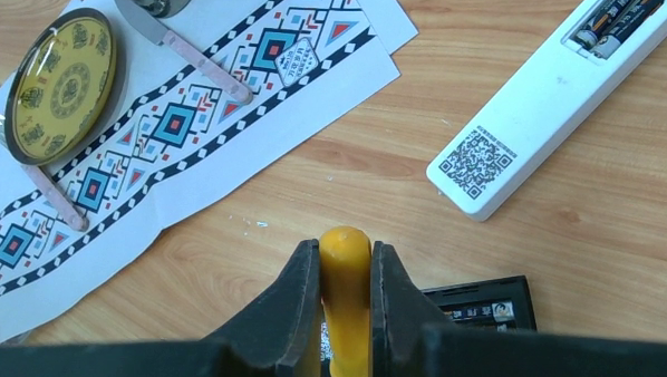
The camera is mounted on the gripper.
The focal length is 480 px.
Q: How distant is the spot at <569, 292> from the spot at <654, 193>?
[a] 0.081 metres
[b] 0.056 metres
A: b
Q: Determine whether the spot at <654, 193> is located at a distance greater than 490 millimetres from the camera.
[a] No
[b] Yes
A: a
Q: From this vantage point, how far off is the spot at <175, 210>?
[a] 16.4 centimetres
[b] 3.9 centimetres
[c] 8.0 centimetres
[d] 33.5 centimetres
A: d
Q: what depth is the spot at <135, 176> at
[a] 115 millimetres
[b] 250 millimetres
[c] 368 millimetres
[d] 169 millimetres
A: c
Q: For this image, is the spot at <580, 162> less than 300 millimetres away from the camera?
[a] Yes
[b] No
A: a
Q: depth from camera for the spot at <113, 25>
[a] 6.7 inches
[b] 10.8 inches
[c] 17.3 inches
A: c
